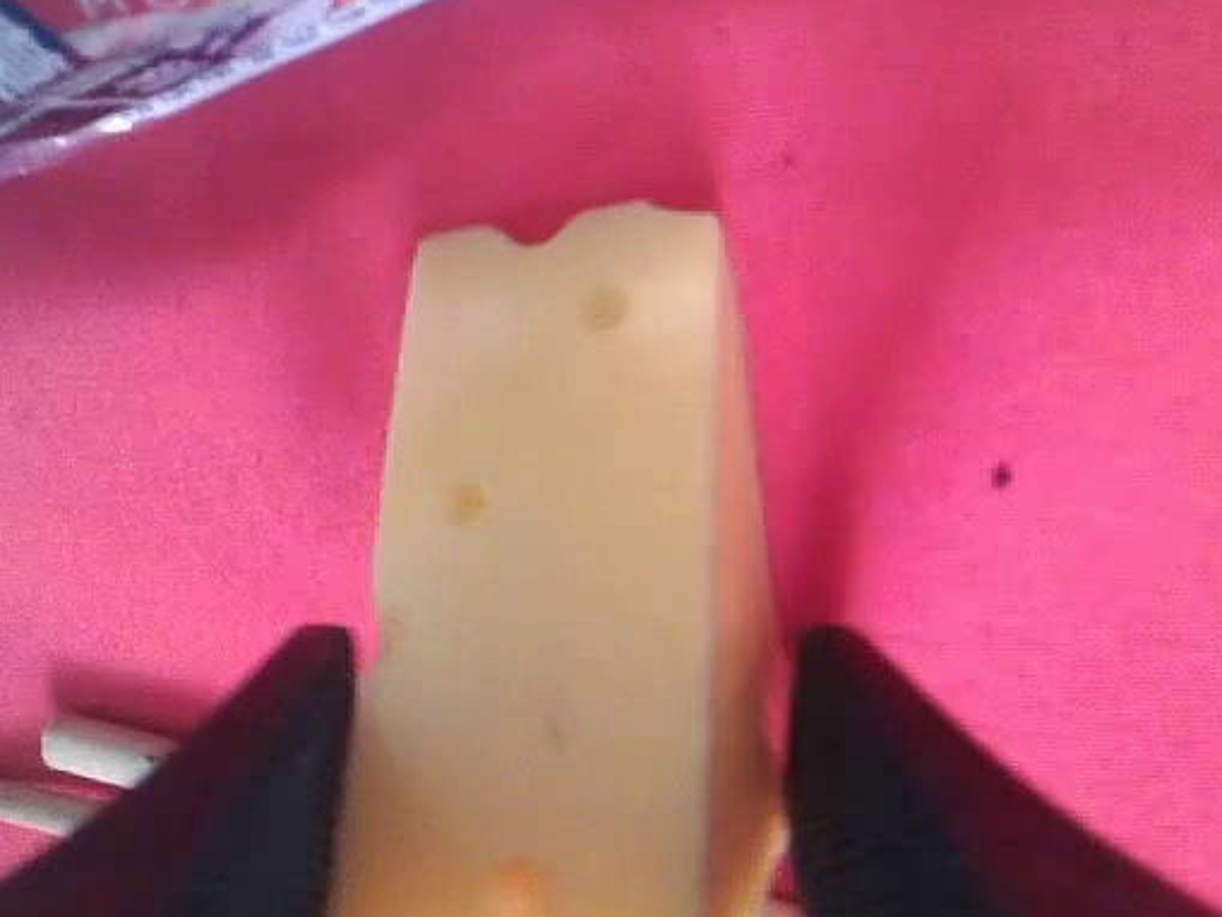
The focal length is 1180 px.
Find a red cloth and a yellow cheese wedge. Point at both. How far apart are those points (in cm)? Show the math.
Red cloth: pixel (999, 106), depth ~ 10.7 cm
Yellow cheese wedge: pixel (562, 814), depth ~ 9.8 cm
Difference across the image ~ 7.2 cm
Depth difference = 10.7 - 9.8 = 0.9 cm
Straight-line distance = sqrt(difference across the image**2 + depth difference**2) = sqrt(7.2**2 + 0.9**2) = 7.3 cm
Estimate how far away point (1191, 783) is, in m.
0.123
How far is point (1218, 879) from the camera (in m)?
0.125
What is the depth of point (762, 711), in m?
0.115
